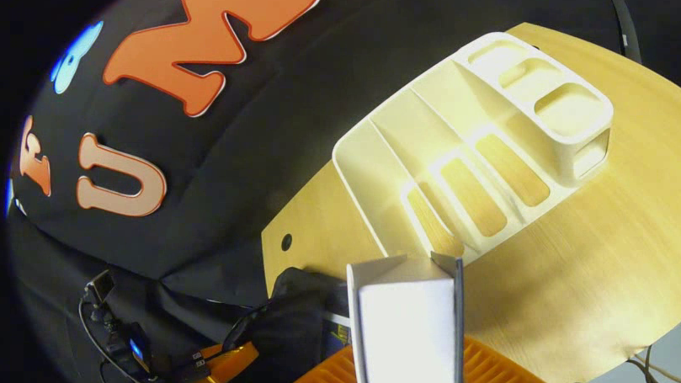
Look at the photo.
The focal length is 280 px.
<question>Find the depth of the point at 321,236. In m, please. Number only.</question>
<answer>0.642</answer>
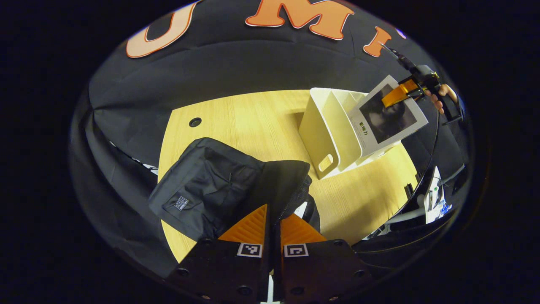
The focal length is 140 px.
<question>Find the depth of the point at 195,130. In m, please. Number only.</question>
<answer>0.473</answer>
